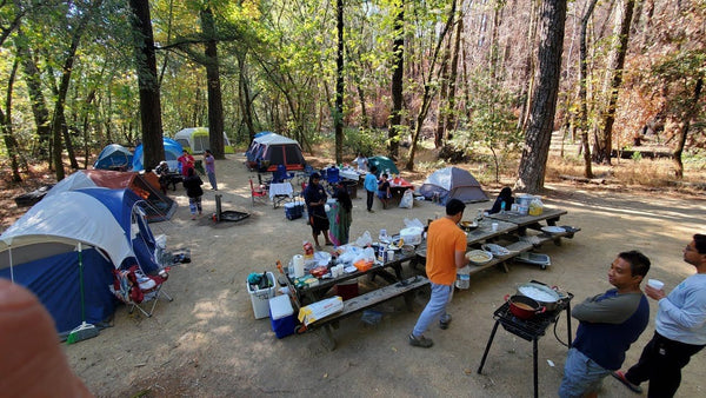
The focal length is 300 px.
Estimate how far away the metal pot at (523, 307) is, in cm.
294.1
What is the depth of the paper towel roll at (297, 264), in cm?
419.1
